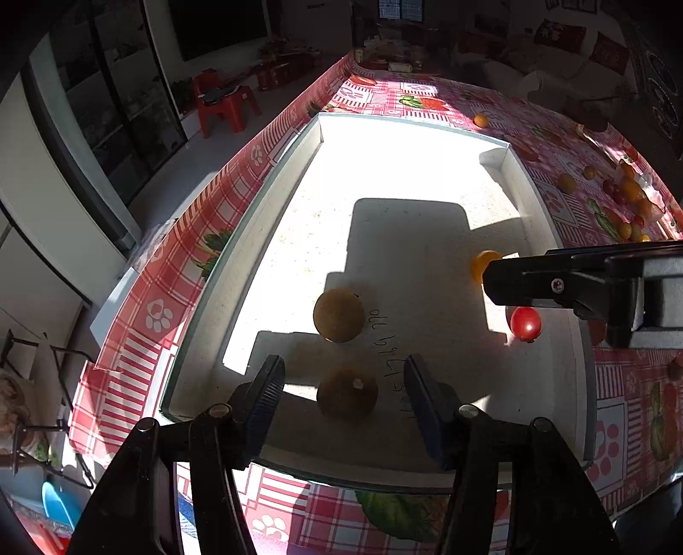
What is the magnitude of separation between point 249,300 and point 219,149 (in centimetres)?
178.8

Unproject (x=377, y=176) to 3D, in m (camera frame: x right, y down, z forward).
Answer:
(0.029, -0.101, 0.214)

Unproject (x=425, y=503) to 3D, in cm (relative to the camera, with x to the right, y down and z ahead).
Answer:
(3.9, 10.2, 9.3)

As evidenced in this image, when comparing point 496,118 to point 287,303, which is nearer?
point 287,303

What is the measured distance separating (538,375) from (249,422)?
151 millimetres

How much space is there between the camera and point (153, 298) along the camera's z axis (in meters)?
0.116

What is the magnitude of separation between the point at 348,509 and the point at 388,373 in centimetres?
7.3

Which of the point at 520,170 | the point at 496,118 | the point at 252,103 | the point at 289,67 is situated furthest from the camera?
the point at 289,67

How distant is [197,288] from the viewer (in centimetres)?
14.6

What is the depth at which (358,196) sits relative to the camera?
0.200 metres

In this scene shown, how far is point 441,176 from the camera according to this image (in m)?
0.214

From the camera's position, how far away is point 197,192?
1.180m

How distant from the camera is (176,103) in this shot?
4.149ft

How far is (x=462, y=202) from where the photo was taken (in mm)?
194

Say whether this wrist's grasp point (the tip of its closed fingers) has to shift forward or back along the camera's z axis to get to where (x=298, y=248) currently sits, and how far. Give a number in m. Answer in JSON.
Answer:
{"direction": "forward", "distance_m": 0.042}

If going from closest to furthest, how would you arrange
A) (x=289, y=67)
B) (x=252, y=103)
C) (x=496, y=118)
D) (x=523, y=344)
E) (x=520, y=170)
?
(x=523, y=344)
(x=520, y=170)
(x=496, y=118)
(x=252, y=103)
(x=289, y=67)

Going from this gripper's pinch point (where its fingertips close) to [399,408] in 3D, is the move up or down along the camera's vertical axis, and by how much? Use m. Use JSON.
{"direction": "down", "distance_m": 0.022}

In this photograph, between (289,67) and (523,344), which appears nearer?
(523,344)

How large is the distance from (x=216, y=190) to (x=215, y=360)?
11.0cm

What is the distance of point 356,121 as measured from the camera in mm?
230

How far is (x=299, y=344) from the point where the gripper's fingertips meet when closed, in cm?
2.6

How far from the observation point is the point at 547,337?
0.130 metres

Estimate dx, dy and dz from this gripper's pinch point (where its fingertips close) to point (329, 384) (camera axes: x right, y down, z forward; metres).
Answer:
(-0.006, 0.003, -0.028)

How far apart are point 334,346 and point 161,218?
1.398 m

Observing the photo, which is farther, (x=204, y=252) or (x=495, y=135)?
(x=495, y=135)

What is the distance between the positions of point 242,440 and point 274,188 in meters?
0.163

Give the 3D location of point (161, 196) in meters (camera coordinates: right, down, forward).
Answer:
(-1.068, -0.561, 1.202)
